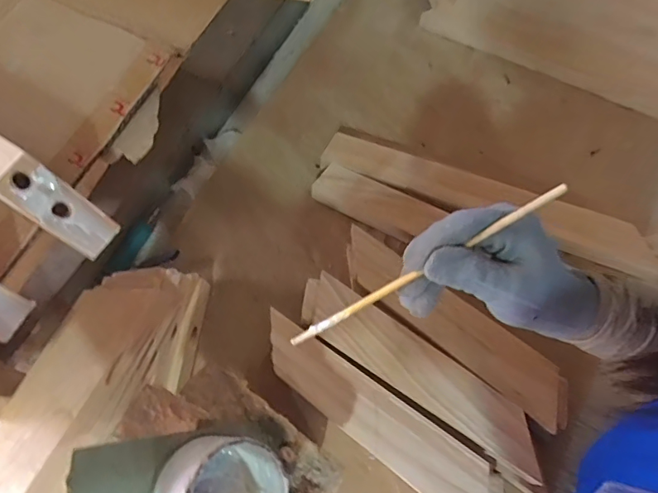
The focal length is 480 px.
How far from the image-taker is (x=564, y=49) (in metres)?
0.696

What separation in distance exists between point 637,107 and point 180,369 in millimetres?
743

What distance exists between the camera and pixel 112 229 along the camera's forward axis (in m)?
0.330

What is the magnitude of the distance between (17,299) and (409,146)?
519 millimetres

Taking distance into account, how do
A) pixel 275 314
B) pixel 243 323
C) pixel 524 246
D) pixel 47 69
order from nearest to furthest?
1. pixel 524 246
2. pixel 47 69
3. pixel 275 314
4. pixel 243 323

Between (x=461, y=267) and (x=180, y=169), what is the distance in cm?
48.4

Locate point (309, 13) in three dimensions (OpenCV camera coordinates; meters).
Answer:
(-0.030, -0.365, 0.755)

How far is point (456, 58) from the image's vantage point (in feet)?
2.477

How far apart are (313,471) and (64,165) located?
1.016 ft

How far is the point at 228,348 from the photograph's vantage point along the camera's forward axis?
57.0 centimetres

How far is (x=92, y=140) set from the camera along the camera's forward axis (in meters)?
0.358

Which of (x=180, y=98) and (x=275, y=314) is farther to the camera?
(x=180, y=98)

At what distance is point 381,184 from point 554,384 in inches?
12.03

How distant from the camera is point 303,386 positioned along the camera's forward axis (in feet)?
1.653

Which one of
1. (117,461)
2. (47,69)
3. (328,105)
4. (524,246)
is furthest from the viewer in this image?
(328,105)

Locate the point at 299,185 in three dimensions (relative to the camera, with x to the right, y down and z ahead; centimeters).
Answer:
(-4.0, -8.2, 64.9)

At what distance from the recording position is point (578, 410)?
566 mm

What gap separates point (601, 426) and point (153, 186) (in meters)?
0.622

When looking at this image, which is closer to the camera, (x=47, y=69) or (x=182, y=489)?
(x=182, y=489)

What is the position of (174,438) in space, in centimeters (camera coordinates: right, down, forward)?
(-11.3, 14.0, 35.2)

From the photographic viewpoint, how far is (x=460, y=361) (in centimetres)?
52.0

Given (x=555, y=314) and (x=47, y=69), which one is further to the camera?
(x=47, y=69)

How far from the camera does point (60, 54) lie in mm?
391
